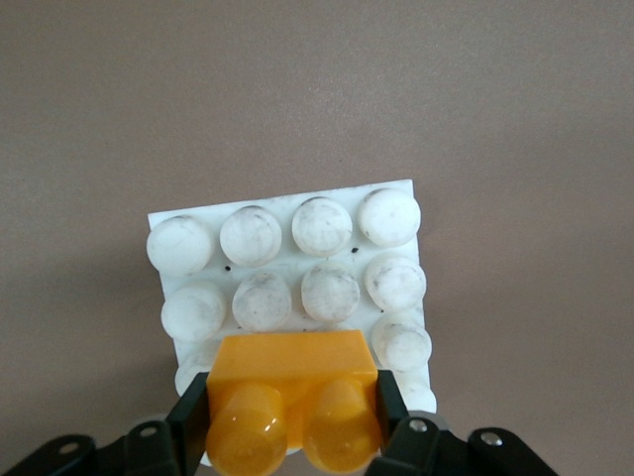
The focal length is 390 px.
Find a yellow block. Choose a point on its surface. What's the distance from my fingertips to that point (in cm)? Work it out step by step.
Where the fingertips would meet: pixel (296, 387), depth ≈ 16.4 cm
Yellow block: pixel (284, 391), depth ≈ 13.1 cm
Forward = object depth - fingertip depth = 13.1 - 16.4 = -3.3 cm
Right of the fingertips ≈ -0.2 cm
Down from the fingertips ≈ -1.1 cm
Total distance = sqrt(forward^2 + right^2 + down^2) = sqrt((-3.3)^2 + (-0.2)^2 + (-1.1)^2) = 3.5 cm
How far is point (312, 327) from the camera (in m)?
0.182
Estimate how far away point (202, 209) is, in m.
0.181
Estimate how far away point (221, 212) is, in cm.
18.0
